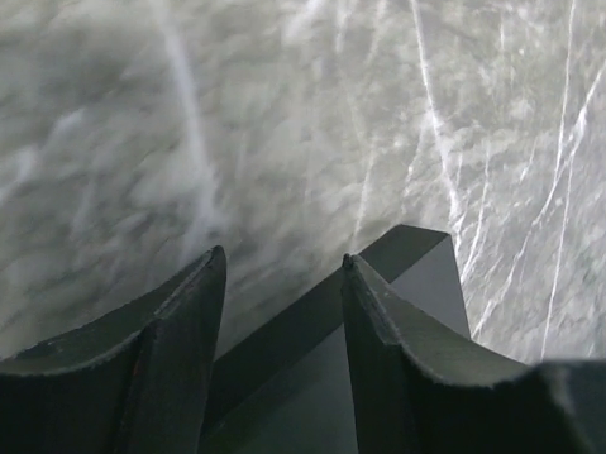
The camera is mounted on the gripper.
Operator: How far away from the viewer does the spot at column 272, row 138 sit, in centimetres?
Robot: 16.0 centimetres.
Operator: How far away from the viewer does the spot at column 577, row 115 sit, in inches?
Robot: 11.9 inches.
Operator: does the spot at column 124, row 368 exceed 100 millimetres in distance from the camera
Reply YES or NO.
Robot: NO.
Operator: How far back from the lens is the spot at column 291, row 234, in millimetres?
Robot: 171 millimetres.
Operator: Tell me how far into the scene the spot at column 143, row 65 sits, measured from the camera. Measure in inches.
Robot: 5.1 inches.
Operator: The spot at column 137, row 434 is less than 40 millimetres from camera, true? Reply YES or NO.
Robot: NO.
